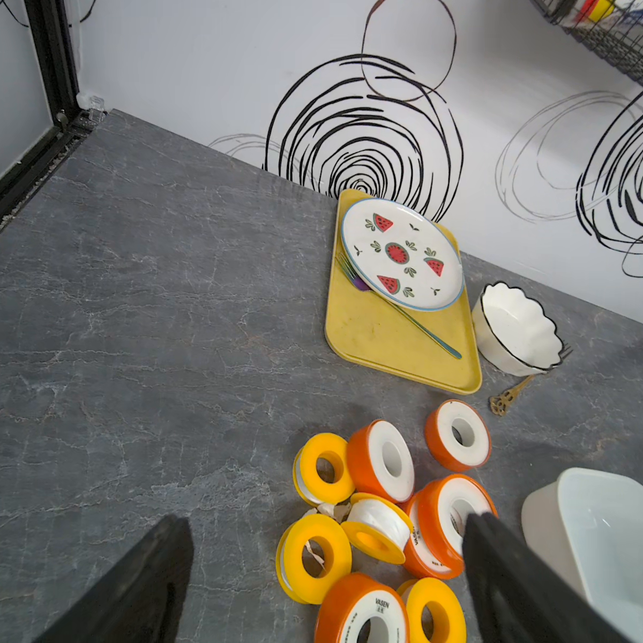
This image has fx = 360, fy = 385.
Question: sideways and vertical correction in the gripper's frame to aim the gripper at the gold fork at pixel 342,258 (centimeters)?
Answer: right 2 centimeters, then down 6 centimeters

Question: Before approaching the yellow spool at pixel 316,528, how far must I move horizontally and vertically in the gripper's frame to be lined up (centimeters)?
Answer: left 1 centimeter and down 19 centimeters

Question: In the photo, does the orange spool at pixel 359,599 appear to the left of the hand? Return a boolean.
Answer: false

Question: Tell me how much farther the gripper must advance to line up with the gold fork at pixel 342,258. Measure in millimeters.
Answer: approximately 421 millimeters

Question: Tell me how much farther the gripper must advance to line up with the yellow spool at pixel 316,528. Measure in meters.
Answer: approximately 0.13 meters

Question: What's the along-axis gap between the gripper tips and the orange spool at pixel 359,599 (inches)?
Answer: approximately 3 inches

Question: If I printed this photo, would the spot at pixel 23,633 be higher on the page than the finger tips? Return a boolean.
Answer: false

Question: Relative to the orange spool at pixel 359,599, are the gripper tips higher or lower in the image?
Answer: higher

